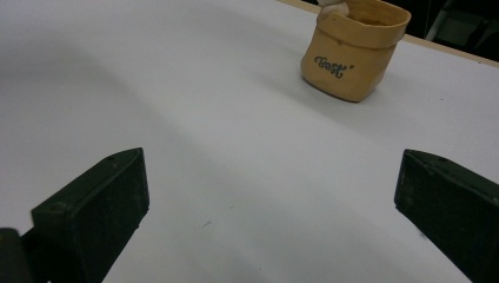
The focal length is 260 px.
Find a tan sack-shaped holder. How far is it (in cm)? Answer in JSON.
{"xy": [347, 57], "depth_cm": 22.7}
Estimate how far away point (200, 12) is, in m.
0.418
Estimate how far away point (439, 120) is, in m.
0.242
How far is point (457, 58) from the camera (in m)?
0.335
